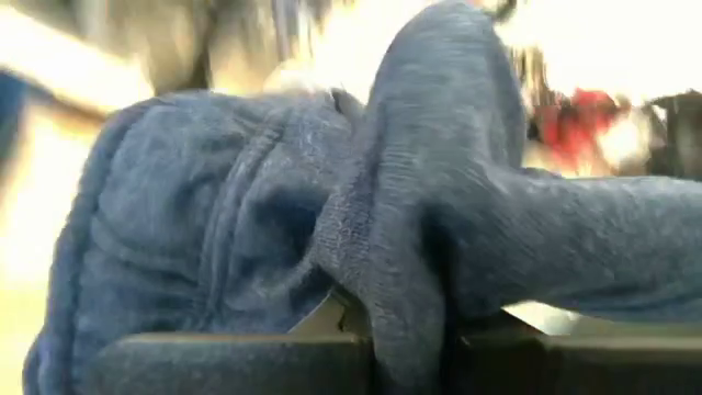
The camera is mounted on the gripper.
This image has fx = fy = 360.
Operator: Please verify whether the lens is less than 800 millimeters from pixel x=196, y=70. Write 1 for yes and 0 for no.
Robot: 1
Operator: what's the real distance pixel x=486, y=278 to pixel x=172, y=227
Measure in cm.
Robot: Around 10.7 centimeters.
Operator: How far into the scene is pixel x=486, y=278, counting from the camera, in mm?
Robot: Estimated at 72 millimeters.
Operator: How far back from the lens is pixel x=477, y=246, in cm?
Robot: Around 7.0 centimeters.
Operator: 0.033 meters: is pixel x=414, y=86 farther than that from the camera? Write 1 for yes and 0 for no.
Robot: 1
